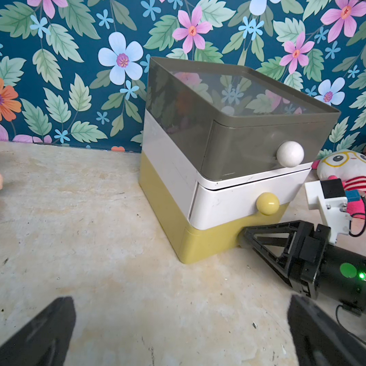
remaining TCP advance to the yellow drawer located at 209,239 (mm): 181
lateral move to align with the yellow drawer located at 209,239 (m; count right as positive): 0.03
